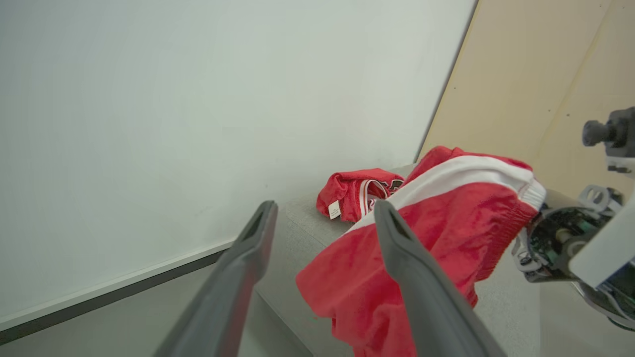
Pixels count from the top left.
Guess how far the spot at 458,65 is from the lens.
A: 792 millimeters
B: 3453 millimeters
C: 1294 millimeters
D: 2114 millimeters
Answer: C: 1294 millimeters
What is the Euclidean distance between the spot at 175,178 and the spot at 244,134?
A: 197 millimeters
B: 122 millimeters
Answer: A: 197 millimeters
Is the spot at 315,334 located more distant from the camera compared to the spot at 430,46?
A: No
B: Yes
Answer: A: No
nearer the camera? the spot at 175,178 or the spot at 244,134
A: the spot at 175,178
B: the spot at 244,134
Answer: A: the spot at 175,178
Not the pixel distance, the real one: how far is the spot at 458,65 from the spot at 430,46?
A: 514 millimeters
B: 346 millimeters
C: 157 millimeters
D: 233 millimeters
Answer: D: 233 millimeters
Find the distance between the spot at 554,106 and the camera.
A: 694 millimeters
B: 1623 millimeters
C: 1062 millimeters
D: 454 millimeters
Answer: C: 1062 millimeters
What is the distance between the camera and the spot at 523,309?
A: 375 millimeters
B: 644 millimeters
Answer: A: 375 millimeters
